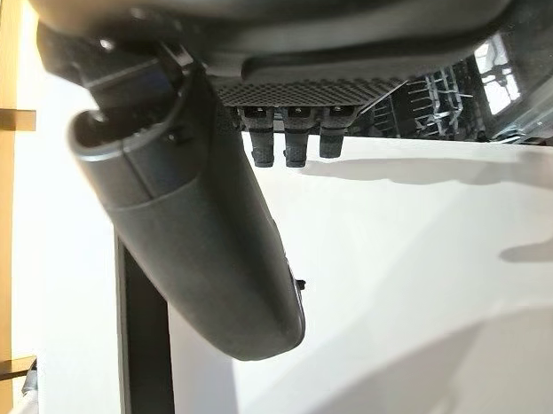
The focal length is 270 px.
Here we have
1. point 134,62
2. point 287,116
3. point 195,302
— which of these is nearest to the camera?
point 134,62

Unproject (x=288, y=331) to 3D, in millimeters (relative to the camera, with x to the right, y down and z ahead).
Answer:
(4, 39, 83)

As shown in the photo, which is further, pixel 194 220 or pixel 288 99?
pixel 288 99

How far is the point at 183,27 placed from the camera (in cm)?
4.5

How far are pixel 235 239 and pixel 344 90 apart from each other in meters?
0.05

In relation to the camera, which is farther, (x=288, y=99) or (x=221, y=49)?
(x=288, y=99)

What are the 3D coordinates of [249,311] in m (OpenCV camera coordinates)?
(-0.007, 0.029, 0.073)

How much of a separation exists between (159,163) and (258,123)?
0.10 metres

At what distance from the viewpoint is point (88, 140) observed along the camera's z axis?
4.7 centimetres

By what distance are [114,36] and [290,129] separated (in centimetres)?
11.8

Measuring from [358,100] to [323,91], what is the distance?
12 mm

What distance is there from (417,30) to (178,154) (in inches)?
1.79

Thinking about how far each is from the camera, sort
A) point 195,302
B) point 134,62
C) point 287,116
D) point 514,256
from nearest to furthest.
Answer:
point 134,62 → point 195,302 → point 287,116 → point 514,256

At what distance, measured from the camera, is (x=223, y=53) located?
5.2 centimetres

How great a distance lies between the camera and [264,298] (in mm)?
73

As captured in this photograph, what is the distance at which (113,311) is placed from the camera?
162mm

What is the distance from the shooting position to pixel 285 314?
0.262 feet

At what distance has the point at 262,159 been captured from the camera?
0.18 meters

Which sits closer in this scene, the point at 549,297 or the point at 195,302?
the point at 195,302

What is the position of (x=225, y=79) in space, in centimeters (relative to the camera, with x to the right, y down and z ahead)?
(-1.2, -3.0, 6.4)

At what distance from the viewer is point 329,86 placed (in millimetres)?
68

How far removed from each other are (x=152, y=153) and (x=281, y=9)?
0.102ft

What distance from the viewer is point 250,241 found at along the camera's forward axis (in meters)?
0.06
